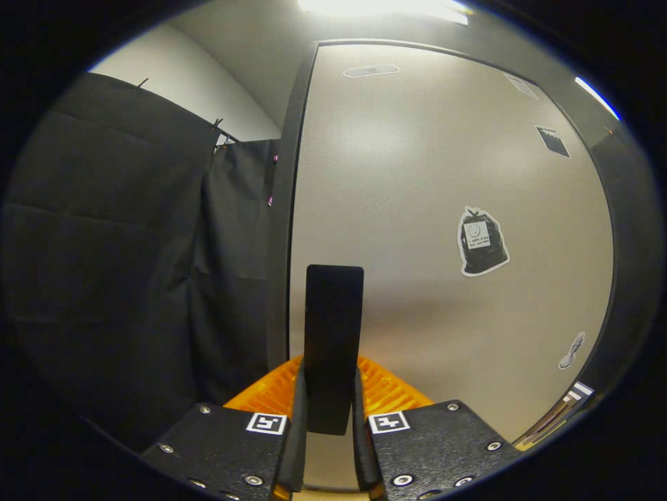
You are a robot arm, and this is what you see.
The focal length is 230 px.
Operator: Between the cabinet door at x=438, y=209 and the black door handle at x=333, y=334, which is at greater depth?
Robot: the cabinet door
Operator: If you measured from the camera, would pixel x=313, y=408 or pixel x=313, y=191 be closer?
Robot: pixel x=313, y=408
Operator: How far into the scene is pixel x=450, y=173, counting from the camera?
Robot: approx. 159mm
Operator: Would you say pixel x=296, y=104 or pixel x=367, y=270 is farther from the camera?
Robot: pixel x=296, y=104
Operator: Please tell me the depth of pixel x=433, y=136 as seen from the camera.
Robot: approx. 164mm
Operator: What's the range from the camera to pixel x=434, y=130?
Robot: approx. 164mm
